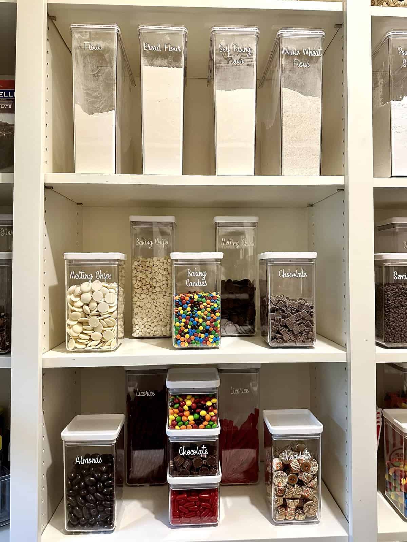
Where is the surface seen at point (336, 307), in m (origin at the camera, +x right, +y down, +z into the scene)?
(0.39, 0.11, 1.04)

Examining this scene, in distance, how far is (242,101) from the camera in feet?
3.18

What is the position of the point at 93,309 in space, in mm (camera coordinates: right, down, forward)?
(-291, 101, 950)

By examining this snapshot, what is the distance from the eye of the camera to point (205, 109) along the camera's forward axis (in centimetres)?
131

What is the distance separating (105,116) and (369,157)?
705 millimetres

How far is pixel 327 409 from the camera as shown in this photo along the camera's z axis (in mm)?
1123

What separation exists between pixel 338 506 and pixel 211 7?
1.41 meters

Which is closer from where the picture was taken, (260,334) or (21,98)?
(21,98)

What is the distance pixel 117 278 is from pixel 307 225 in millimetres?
729

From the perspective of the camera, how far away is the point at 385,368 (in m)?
1.17

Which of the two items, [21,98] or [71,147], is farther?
[71,147]

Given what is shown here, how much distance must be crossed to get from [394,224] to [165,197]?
0.73 m

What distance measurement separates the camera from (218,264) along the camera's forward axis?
1.01 metres

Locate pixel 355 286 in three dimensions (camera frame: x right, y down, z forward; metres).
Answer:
(0.40, 0.04, 0.94)

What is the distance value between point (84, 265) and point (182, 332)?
0.32 metres

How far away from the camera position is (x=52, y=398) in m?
1.00

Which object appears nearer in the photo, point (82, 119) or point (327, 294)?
point (82, 119)

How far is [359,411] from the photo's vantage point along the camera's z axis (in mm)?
938

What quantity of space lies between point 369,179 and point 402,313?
38 cm

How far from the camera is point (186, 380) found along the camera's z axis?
994 millimetres

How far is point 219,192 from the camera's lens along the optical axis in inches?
41.4
